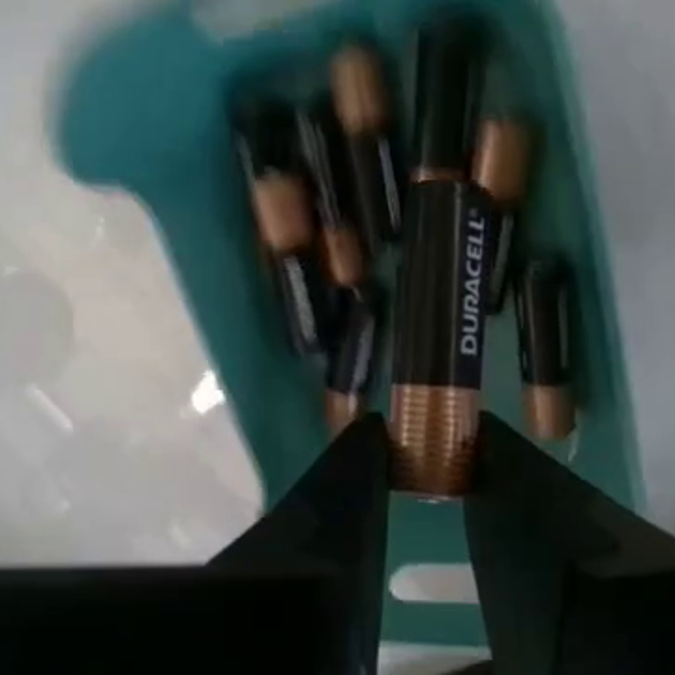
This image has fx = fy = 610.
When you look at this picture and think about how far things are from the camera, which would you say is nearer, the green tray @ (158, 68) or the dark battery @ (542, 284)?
The green tray

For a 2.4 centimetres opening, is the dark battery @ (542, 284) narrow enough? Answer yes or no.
Yes

